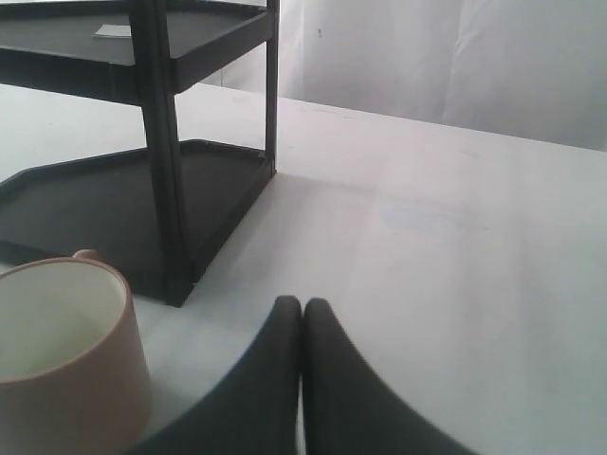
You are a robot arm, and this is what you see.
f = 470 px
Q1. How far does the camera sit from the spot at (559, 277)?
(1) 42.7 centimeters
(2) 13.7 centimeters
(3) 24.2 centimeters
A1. (1)

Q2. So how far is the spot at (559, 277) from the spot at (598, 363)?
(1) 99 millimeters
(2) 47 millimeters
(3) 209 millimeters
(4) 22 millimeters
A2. (1)

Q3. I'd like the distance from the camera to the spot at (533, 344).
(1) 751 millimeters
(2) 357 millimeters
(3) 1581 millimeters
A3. (2)

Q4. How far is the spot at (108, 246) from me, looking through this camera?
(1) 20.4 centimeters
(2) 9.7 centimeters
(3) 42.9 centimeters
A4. (3)

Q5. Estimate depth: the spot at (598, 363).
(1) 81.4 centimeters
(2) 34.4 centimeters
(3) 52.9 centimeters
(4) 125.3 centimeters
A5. (2)

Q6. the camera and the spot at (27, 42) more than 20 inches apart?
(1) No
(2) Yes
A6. (1)

